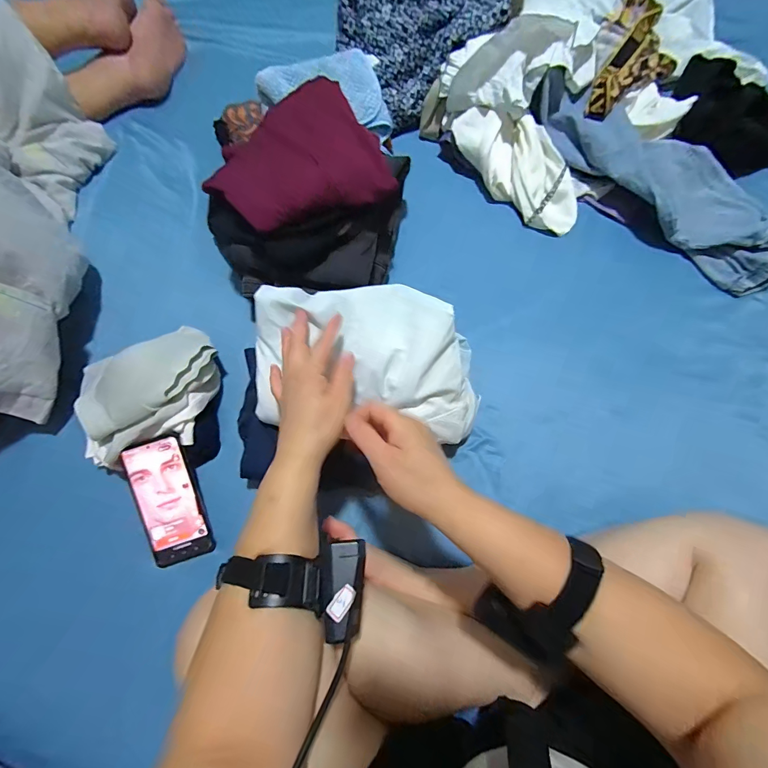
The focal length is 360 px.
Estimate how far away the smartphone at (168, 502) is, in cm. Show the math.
Edges: (148, 441), (189, 559)
True span across the line of sight: about 16.6 cm
Span in pixels = sqrt((189 - 148)^2 + (559 - 441)^2) = 125 px
Depth = focal length * true span / span in pixels = 360 * 16.6 / 125 = 47.8 cm
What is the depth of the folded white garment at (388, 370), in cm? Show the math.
Edges: (256, 364), (470, 364)
True span across the line of sight: about 26.4 cm
Span in pixels = 470 - 256 = 214 px
Depth = focal length * true span / span in pixels = 360 * 26.4 / 214 = 44.4 cm
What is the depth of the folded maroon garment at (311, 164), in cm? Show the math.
Edges: (206, 193), (342, 92)
True span across the line of sight: about 21.5 cm
Span in pixels = sqrt((342 - 206)^2 + (193 - 92)^2) = 169 px
Depth = focal length * true span / span in pixels = 360 * 21.5 / 169 = 45.8 cm
